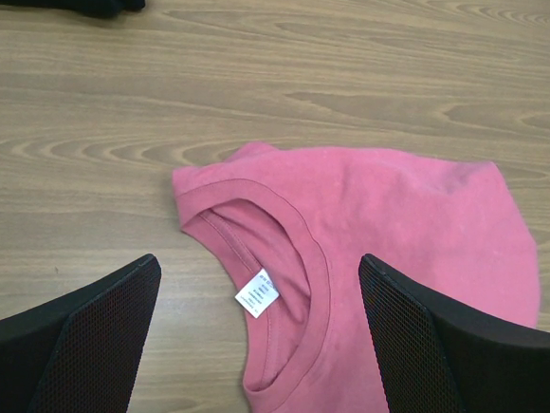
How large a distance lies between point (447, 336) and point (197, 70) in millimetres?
367

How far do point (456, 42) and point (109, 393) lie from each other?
1.763ft

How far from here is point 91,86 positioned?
0.35 m

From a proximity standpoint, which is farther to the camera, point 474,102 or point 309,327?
point 474,102

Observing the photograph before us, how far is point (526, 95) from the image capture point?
47.2 cm

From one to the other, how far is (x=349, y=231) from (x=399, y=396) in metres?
0.25

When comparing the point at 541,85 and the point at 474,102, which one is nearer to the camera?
the point at 474,102

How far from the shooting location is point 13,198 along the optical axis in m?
0.30

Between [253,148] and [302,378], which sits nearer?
[302,378]

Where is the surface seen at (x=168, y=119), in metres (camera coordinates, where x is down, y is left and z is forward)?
(-0.083, 0.102, 0.357)

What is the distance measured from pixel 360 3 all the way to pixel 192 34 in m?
0.22

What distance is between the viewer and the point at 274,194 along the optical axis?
0.32m

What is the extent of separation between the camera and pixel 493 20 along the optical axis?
508 millimetres

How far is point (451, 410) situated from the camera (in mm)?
72

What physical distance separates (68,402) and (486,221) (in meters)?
0.38

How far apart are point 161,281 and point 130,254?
34 mm

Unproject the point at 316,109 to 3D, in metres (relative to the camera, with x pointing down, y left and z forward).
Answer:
(-0.102, -0.044, 0.396)

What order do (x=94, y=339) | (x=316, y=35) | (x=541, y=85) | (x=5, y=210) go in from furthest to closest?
(x=541, y=85) > (x=316, y=35) > (x=5, y=210) > (x=94, y=339)

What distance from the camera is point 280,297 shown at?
319 mm

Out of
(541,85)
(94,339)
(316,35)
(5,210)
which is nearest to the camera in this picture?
(94,339)

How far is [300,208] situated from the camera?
34.1 cm

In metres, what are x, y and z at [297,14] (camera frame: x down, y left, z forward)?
(-0.223, -0.026, 0.437)

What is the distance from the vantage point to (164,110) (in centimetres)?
35.9
